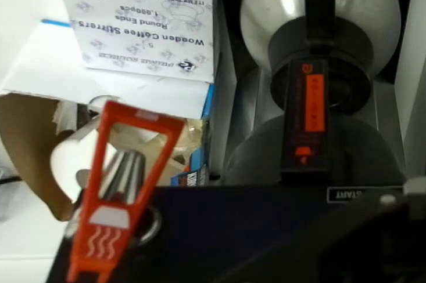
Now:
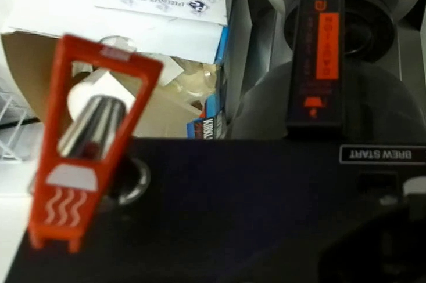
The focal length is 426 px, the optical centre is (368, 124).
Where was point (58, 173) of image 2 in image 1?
[98, 213]
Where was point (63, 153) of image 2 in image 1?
[99, 197]
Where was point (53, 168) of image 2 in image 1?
[94, 209]
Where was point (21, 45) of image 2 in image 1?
[12, 106]
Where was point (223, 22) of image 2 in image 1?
[210, 80]
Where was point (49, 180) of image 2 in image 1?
[91, 219]
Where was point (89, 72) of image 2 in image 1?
[73, 130]
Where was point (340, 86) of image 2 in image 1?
[326, 136]
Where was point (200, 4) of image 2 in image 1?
[188, 65]
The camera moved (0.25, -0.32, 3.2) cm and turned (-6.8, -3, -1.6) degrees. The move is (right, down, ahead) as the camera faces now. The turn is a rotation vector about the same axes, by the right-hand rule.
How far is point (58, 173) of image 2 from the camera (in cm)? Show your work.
Same point in image 1: (98, 213)
Lens distortion: small
Without the rotation = (98, 213) rotated by (6.8, 3, 1.6) degrees = (131, 153)
Parallax in x = 131 − 58 = 73 px
Pixels from centre = 131 − 368 = -237 px
Depth = (focal length × move right − pixels from centre × move ahead) / parallax = (426 × 0.25 − (-237) × 3.2) / 73 = (106.5 − (-758.4)) / 73 = 864.9 / 73 = 11.8 cm
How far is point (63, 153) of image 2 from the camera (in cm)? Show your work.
Same point in image 1: (99, 197)
Lens distortion: small
Without the rotation = (99, 197) rotated by (6.8, 3, 1.6) degrees = (131, 137)
Parallax in x = 131 − 63 = 68 px
Pixels from centre = 131 − 368 = -237 px
Depth = (focal length × move right − pixels from centre × move ahead) / parallax = (426 × 0.25 − (-237) × 3.2) / 68 = (106.5 − (-758.4)) / 68 = 864.9 / 68 = 12.7 cm
